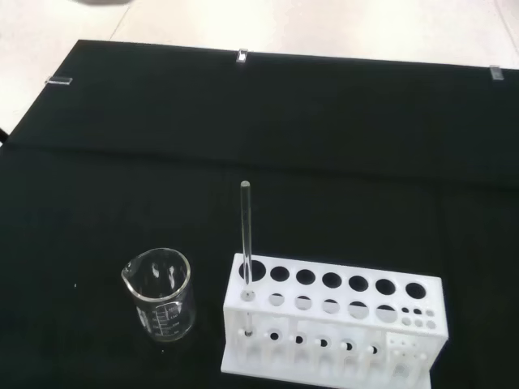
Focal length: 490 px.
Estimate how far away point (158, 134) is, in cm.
84.0
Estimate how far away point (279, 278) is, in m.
0.550
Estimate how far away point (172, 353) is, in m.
0.571
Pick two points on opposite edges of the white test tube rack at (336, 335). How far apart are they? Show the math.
True size ≈ 22.6 cm
Opposite edges: (223, 313), (446, 339)
Size in pixels = √((446 − 223)² + (339 − 313)²) = 225 px
